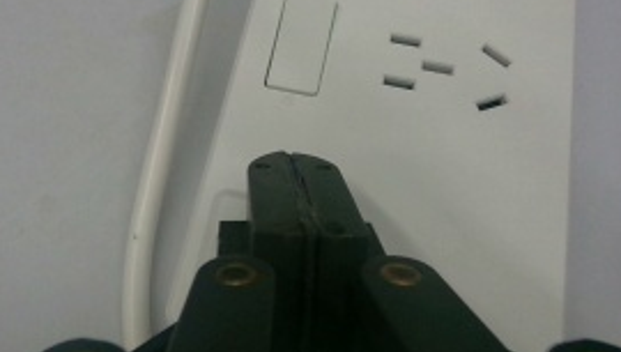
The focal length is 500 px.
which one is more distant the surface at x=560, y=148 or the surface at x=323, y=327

the surface at x=560, y=148

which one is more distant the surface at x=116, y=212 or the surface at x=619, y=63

the surface at x=619, y=63

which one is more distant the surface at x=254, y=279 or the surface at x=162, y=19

the surface at x=162, y=19

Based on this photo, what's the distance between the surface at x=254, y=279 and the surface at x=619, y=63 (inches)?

5.8 in

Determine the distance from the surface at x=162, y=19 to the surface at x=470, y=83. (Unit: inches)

3.8 in

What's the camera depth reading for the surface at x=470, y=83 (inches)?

5.2 in

